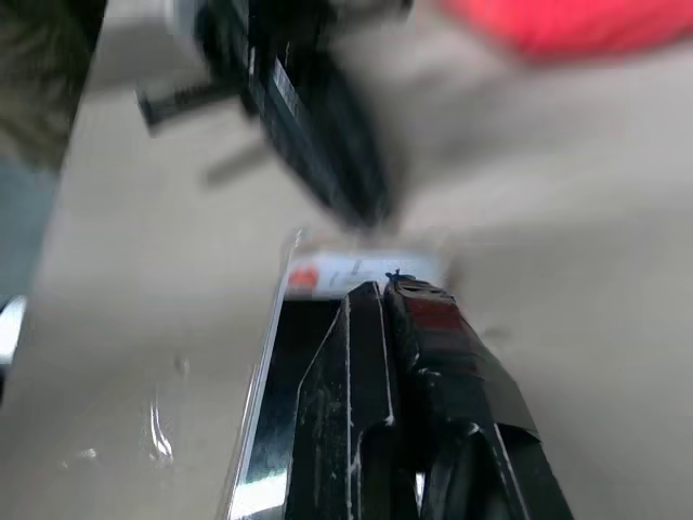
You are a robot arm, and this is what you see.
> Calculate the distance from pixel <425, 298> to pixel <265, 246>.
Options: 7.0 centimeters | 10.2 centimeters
10.2 centimeters
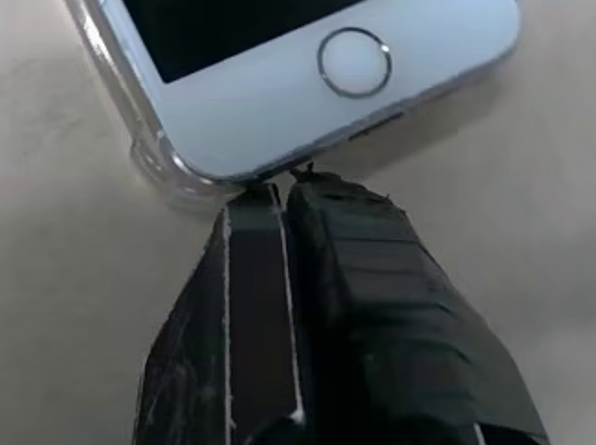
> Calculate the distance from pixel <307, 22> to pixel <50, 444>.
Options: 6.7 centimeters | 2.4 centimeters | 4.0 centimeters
6.7 centimeters
